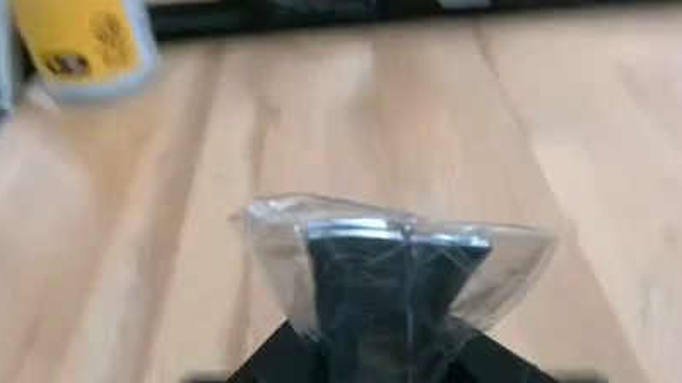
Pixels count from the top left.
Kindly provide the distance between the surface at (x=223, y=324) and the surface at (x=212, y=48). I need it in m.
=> Just about 0.331 metres.
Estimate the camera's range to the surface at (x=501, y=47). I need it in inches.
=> It's roughly 19.8 inches from the lens.
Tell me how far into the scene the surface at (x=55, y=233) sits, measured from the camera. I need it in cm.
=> 33.7 centimetres from the camera.
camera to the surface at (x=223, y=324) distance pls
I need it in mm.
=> It's roughly 279 millimetres from the lens.
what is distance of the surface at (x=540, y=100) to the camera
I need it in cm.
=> Roughly 43.3 centimetres.
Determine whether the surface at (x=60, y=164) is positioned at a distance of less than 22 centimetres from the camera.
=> No
